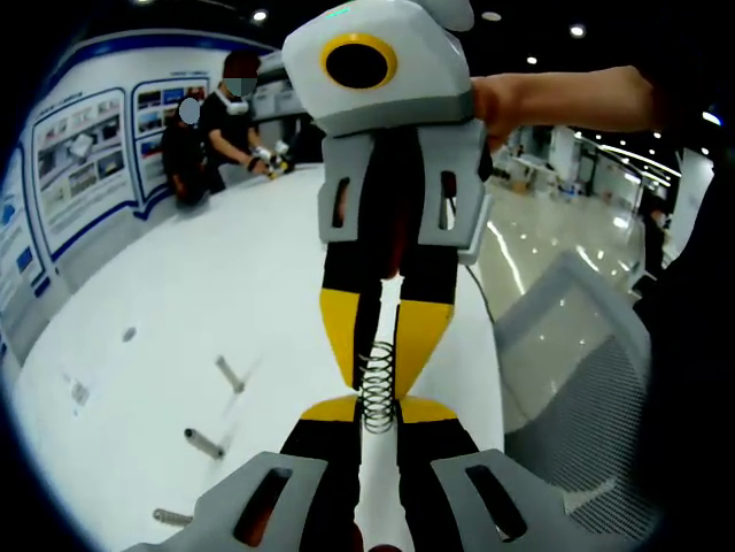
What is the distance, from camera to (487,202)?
0.290ft

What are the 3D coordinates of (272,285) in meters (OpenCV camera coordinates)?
(-0.172, 0.007, 0.402)

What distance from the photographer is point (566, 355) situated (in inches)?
8.39

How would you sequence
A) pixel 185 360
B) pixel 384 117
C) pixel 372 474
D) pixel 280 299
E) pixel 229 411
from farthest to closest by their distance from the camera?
pixel 280 299, pixel 185 360, pixel 229 411, pixel 372 474, pixel 384 117

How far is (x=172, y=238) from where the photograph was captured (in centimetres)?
59.7

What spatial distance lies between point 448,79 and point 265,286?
0.406 meters

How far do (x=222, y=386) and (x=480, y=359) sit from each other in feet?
1.070

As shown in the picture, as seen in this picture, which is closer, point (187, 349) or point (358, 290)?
point (358, 290)

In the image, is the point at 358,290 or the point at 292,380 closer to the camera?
the point at 358,290

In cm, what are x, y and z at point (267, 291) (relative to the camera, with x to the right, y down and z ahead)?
(-17.9, 1.7, 39.1)

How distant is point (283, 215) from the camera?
688 millimetres

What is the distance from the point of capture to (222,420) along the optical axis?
7.90 inches

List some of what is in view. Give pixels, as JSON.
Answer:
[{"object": "spring", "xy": [377, 384]}]

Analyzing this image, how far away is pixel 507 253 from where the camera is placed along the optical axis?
2301mm

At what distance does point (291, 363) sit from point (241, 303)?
0.524 feet

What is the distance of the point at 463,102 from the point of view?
7.6 centimetres

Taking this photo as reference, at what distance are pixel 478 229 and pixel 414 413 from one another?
0.078 meters

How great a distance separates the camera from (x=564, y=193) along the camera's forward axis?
178.33 inches
